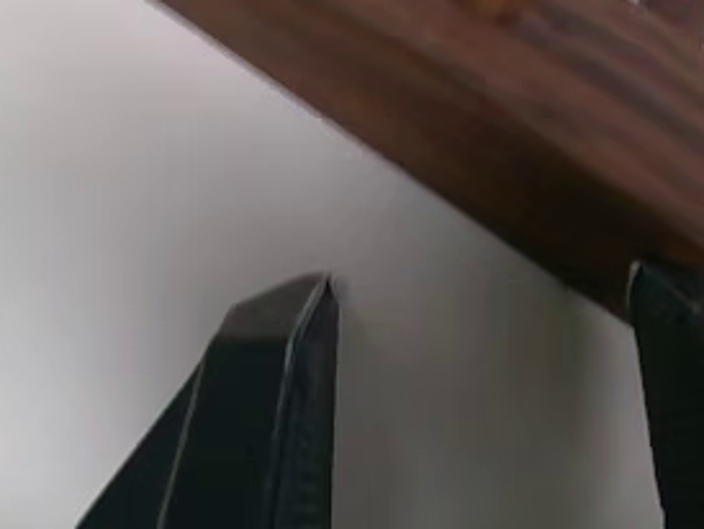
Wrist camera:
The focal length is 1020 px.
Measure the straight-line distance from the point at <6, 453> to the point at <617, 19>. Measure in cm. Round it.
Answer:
7 cm
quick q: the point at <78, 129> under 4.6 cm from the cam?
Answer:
No
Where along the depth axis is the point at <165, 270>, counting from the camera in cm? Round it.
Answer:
10 cm
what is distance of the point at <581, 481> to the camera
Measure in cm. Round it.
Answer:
10 cm
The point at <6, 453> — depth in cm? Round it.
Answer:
10 cm
